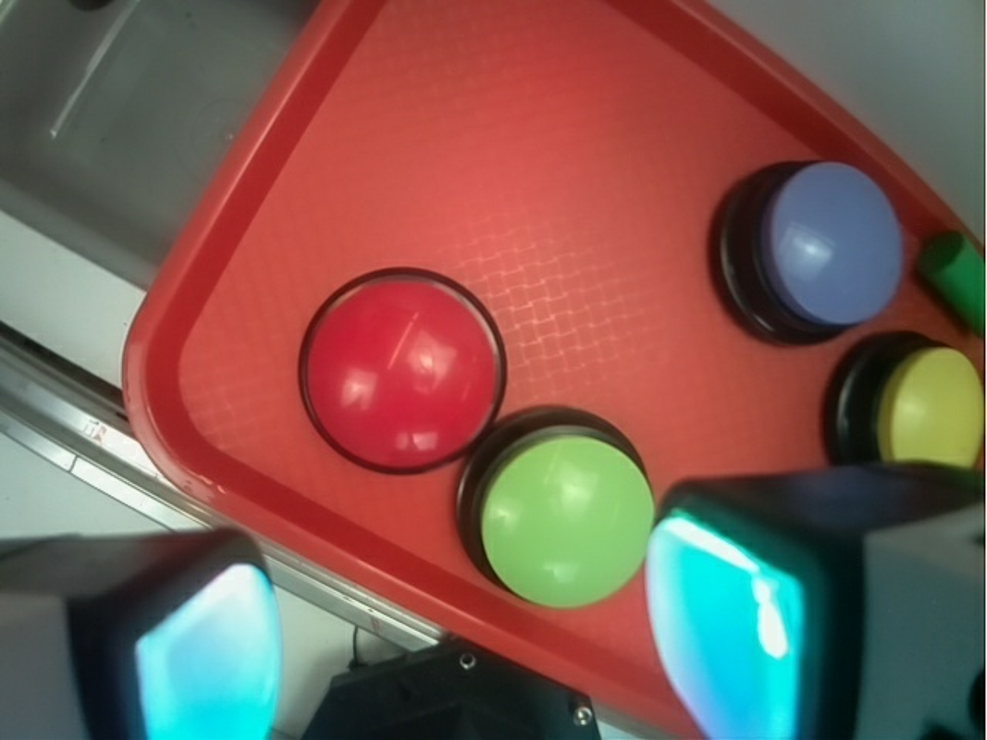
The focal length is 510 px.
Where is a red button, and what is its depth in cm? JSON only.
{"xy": [403, 370], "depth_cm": 18.7}
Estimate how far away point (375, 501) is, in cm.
22.6
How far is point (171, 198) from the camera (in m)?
0.216
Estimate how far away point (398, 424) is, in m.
0.190
